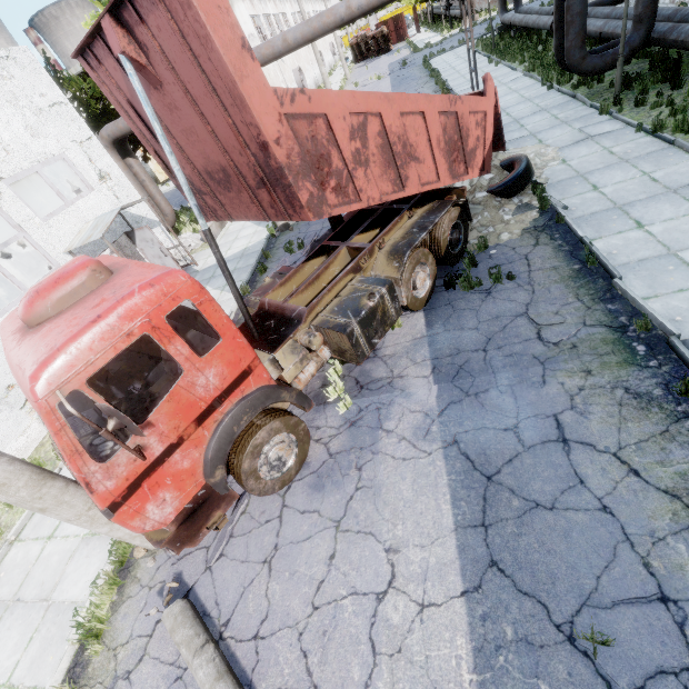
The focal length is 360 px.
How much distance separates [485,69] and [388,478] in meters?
25.4

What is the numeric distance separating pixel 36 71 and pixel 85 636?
15.9m

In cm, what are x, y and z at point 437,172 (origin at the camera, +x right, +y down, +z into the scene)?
(171, -317, 649)

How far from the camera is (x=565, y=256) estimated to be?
7.15m

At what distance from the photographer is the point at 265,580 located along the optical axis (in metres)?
4.87

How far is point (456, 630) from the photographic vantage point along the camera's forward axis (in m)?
3.78

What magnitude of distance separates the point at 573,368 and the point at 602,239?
3487 mm

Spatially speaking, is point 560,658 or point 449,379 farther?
point 449,379

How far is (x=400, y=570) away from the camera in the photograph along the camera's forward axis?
14.3 ft

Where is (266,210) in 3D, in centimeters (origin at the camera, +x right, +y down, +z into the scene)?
(-113, -194, 514)

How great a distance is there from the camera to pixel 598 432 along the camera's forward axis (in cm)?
460

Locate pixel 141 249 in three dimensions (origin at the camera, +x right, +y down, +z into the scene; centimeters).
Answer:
(-798, -375, 1407)

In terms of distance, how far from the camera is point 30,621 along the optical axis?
228 inches

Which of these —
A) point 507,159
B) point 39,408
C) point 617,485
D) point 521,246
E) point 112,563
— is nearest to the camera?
point 39,408

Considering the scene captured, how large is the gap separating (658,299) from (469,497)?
4.49 m

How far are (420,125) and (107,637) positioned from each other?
9.10m

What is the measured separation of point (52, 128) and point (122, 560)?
1354cm

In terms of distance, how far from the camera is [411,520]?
4706 millimetres

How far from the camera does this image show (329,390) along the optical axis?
663 centimetres

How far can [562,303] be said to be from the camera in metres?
6.31

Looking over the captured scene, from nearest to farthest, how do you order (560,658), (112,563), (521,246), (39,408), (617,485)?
1. (39,408)
2. (560,658)
3. (617,485)
4. (112,563)
5. (521,246)

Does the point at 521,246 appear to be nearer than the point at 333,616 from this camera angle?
No

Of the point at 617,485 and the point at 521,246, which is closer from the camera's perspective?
the point at 617,485
